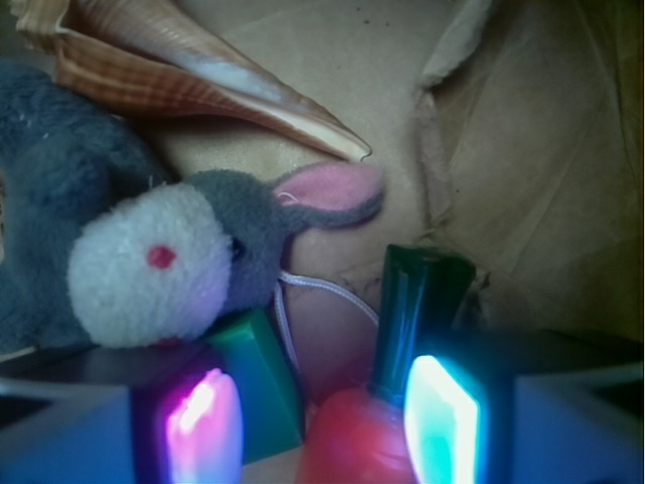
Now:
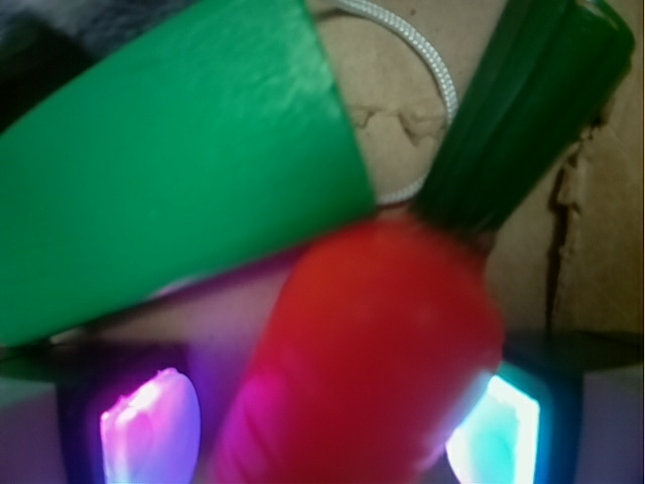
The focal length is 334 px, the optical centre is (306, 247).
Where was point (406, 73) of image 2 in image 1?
[342, 243]
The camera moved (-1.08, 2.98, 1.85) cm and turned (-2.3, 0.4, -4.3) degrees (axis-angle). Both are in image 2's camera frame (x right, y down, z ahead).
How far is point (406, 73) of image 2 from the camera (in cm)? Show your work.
Match in image 1: (342, 243)
Lens distortion: small
Without the rotation = (342, 243) rotated by (2.3, -0.4, 4.3) degrees = (340, 232)
Shift in y = 232 - 73 = 159 px
Pixels from centre = 232 - 247 = -15 px
Depth = (focal length × move down - pixels from centre × move ahead) / shift = (334 × 2.98 - (-15) × 1.85) / 159 = (995.32 - (-27.75)) / 159 = 1023.07 / 159 = 6.4 cm
